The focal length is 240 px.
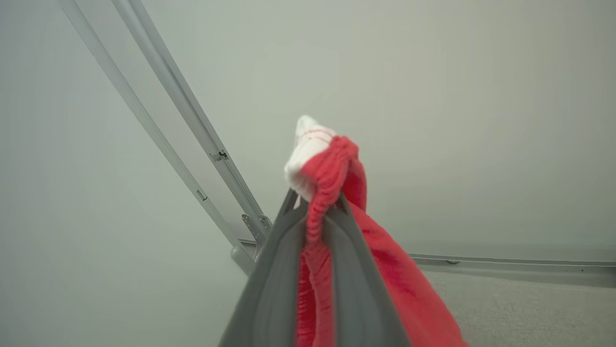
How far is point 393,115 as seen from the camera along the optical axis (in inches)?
18.34

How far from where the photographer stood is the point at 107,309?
0.42 m

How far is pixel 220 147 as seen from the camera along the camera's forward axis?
60.4cm

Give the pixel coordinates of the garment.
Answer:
[331, 163]

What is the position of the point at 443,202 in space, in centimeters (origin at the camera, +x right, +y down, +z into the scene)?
(31.7, 8.1, 54.8)

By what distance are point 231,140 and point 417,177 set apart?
46.8cm

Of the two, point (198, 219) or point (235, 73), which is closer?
point (235, 73)

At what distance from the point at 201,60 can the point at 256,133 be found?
0.19 m

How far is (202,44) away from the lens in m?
0.47

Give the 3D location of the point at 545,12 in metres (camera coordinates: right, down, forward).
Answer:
(0.336, -0.220, 0.311)

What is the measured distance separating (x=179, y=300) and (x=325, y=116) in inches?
21.51

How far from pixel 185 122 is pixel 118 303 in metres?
0.40

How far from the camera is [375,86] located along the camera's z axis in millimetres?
442

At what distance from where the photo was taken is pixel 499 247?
0.57 m

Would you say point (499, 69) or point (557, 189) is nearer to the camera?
point (499, 69)

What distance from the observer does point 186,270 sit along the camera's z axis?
1.875 feet

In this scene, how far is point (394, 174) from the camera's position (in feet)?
1.78

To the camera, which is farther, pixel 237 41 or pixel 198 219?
pixel 198 219
